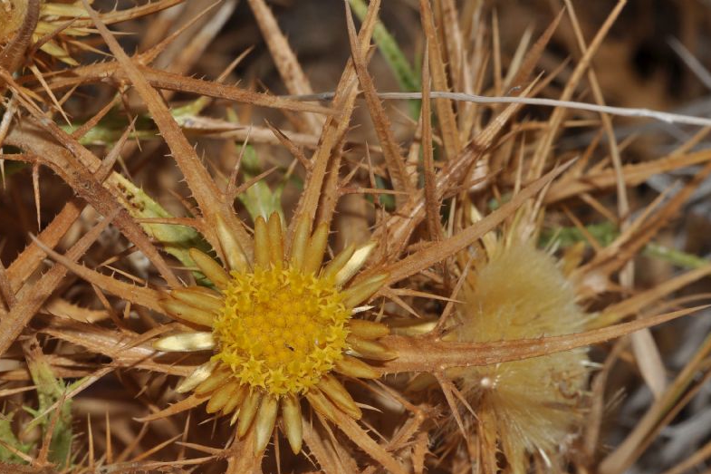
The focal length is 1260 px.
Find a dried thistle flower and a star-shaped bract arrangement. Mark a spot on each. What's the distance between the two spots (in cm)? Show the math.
Dried thistle flower: pixel (523, 383), depth ≈ 13.0 cm
Star-shaped bract arrangement: pixel (277, 330), depth ≈ 11.6 cm
Offset in the image plane ≈ 2.5 cm
Depth offset = 13.0 − 11.6 = 1.4 cm
Straight-line distance = √(offset in the image plane² + depth offset²) = √(2.5² + 1.4²) = 2.9 cm
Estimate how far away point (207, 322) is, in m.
0.117
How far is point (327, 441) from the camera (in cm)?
12.2
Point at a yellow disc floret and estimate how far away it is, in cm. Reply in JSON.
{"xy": [280, 329], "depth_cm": 11.6}
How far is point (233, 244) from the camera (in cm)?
11.8
